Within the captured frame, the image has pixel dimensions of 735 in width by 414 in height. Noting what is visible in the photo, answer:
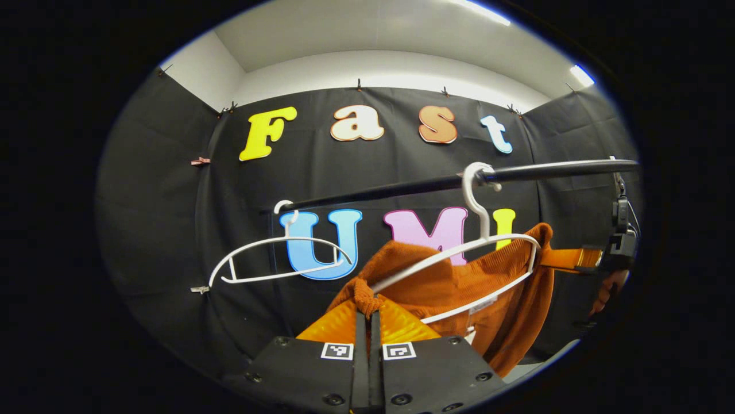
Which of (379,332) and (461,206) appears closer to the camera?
(379,332)

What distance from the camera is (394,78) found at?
0.903 m

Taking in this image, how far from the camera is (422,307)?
6.30 inches

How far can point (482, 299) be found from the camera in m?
0.163

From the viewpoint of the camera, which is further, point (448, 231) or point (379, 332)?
point (448, 231)

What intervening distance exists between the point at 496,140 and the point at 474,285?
96.5 cm

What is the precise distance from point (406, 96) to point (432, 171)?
51.0cm

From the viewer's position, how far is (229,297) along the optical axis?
0.629 meters

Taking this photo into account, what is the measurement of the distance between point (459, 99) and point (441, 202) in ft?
2.450

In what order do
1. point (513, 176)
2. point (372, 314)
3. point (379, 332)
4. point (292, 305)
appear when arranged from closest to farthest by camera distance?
point (379, 332) → point (372, 314) → point (513, 176) → point (292, 305)

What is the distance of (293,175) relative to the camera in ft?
2.371

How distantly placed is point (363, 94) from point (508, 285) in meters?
1.047

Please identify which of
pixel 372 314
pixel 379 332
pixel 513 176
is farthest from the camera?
pixel 513 176

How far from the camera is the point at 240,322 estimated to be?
620 millimetres

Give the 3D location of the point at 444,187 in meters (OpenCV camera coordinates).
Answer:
(0.090, -0.029, 0.198)

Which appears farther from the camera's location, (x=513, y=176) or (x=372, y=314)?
(x=513, y=176)

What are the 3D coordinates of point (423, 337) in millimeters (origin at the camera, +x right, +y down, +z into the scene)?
(32, 80, 74)

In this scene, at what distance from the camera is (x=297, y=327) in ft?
2.026

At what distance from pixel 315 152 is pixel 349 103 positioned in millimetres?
353

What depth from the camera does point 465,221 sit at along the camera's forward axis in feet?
2.223

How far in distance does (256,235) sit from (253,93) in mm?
1348

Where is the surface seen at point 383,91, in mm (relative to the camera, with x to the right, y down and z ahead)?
(91, -734, 802)

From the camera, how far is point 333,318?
0.098m
